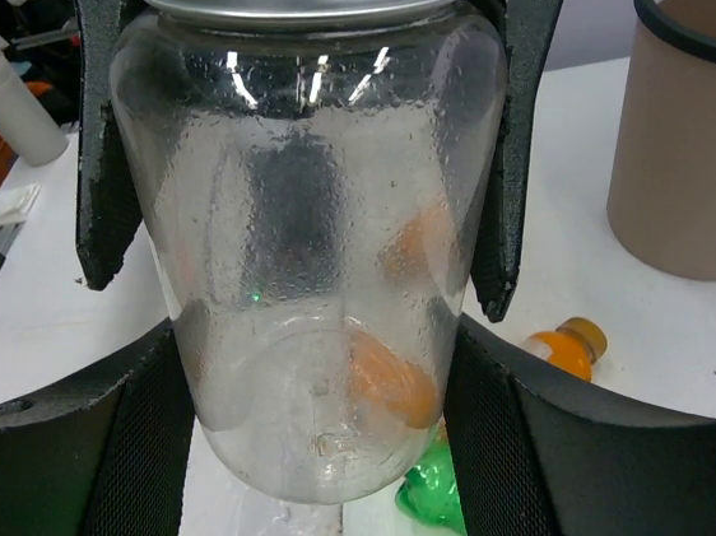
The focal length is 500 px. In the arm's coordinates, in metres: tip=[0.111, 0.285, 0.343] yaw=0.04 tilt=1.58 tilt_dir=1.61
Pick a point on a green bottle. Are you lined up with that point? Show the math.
Green bottle: pixel (428, 492)
Where the gripper would land if lowered straight down: (421, 512)
Gap right in the picture ≈ 0.008 m
Gap up in the picture ≈ 0.013 m
Picture right, in the arm's axes = (cos(yaw), sin(yaw)) = (cos(0.04), sin(0.04)) = (0.999, 0.040)
Picture up, in the arm's axes = (-sin(yaw), cos(yaw)) = (-0.040, 0.999)
Move = gap right × picture right + gap up × picture up = 0.008 × (0.999, 0.040) + 0.013 × (-0.040, 0.999) = (0.007, 0.013) m
Target = tip + move = (0.111, 0.285) + (0.007, 0.013) = (0.118, 0.298) m
Distance to move = √(0.007² + 0.013²) = 0.015 m
Lined up (within 0.02 m)? 0.015 < 0.02, so yes
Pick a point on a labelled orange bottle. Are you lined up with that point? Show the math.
Labelled orange bottle: pixel (576, 344)
Where the gripper would land if lowered straight down: (421, 512)
Gap right in the picture ≈ 0.141 m
Gap up in the picture ≈ 0.116 m
Picture right, in the arm's axes = (cos(yaw), sin(yaw)) = (cos(0.04), sin(0.04)) = (0.999, 0.040)
Picture up, in the arm's axes = (-sin(yaw), cos(yaw)) = (-0.040, 0.999)
Move = gap right × picture right + gap up × picture up = 0.141 × (0.999, 0.040) + 0.116 × (-0.040, 0.999) = (0.136, 0.122) m
Target = tip + move = (0.111, 0.285) + (0.136, 0.122) = (0.247, 0.407) m
Distance to move = √(0.136² + 0.122²) = 0.183 m
Lined up (within 0.02 m)? 0.183 ≥ 0.02, so no
